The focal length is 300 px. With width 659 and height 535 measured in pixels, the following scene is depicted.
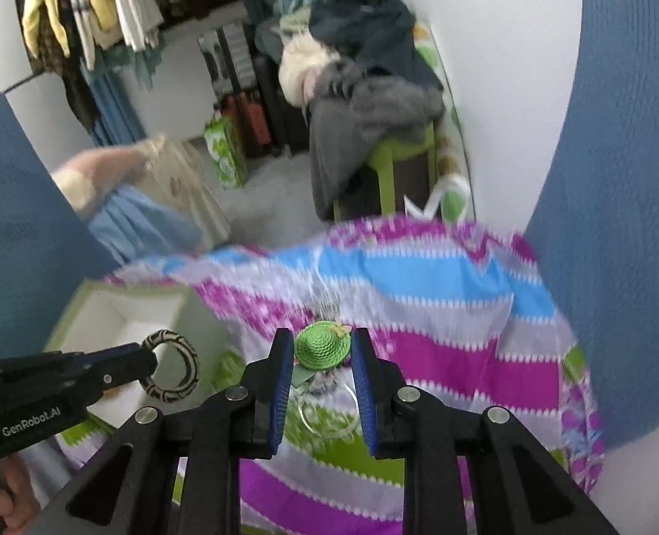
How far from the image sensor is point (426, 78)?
70.8 cm

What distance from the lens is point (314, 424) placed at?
0.282 meters

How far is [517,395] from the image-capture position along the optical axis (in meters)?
0.252

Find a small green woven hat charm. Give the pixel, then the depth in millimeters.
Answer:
[321, 345], 121 millimeters

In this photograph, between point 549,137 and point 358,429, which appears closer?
point 358,429

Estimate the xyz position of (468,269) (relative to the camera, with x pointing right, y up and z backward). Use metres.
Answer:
(0.172, -0.003, -0.342)

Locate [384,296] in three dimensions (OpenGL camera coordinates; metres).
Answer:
(0.068, -0.036, -0.366)

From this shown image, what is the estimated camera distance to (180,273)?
45.9cm

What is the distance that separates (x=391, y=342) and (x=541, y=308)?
20.4cm

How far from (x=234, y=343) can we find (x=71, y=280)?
0.322 meters

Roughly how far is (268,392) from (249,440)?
0.058 feet

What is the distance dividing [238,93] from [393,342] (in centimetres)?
152.6

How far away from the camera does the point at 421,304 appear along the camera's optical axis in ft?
1.194

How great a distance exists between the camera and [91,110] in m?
1.112

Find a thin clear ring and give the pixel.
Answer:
[328,413]

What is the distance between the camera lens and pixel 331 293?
397mm

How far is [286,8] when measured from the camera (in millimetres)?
1020

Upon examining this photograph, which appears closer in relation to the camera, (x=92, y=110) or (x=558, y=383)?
(x=558, y=383)

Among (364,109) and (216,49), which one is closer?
(364,109)
